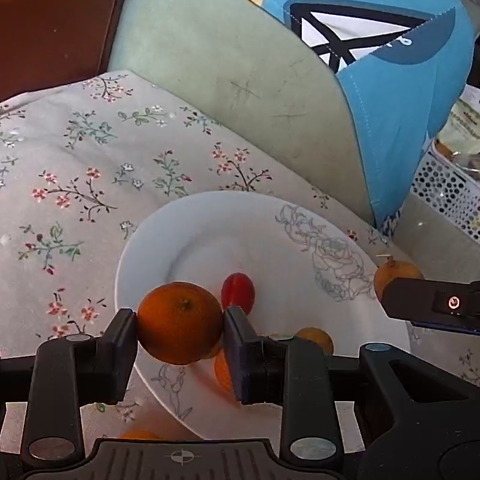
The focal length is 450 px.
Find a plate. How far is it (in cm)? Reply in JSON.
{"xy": [310, 277], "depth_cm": 31.2}
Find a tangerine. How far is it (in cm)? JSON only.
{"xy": [177, 320], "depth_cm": 13.9}
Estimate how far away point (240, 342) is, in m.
0.11
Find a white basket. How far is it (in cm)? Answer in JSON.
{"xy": [450, 190], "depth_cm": 109.0}
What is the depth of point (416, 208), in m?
1.16
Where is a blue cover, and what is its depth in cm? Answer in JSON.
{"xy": [393, 33], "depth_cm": 29.7}
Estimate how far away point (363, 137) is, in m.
0.34
